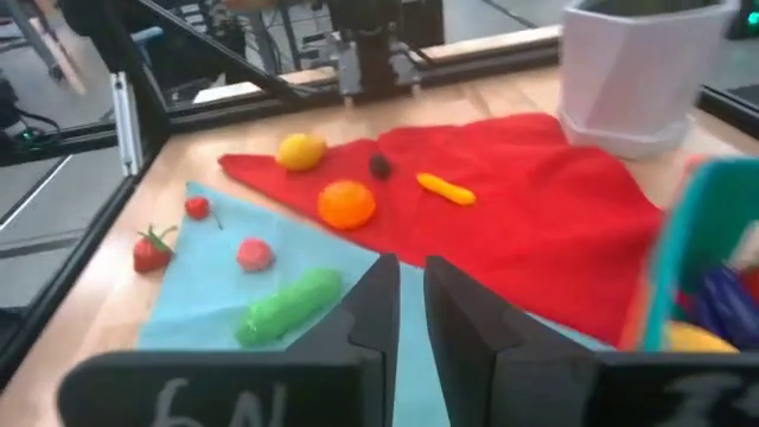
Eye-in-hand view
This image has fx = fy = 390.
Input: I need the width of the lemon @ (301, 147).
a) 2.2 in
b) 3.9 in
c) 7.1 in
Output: a
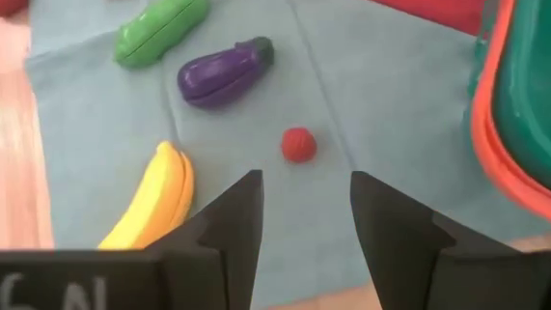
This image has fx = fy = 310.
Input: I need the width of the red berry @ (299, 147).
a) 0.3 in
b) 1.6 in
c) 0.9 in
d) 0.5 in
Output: c
